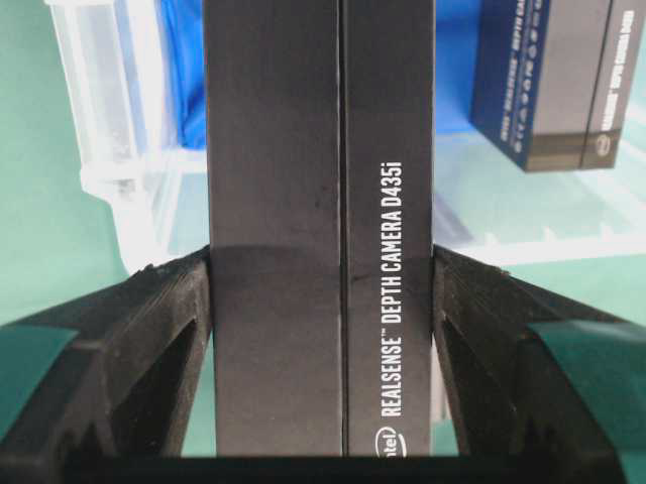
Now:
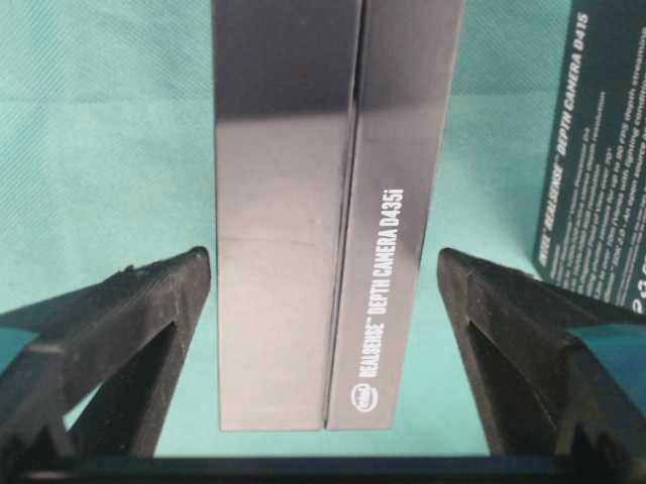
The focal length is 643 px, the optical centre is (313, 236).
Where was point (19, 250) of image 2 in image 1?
hidden
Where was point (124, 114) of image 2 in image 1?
hidden
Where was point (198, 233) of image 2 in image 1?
hidden
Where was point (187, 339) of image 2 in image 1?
on the gripper
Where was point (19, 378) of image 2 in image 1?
on the gripper
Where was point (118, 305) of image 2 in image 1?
on the gripper
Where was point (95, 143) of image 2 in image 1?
hidden
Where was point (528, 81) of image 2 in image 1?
hidden
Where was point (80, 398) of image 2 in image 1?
on the gripper
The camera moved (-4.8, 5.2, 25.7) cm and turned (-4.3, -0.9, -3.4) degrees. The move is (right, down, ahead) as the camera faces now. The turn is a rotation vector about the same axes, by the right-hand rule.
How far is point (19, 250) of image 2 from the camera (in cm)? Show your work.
In image 1: hidden, so can't triangulate
Estimated depth ~ 25.1 cm
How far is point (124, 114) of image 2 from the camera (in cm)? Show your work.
In image 1: hidden, so can't triangulate
Estimated depth ~ 22.7 cm
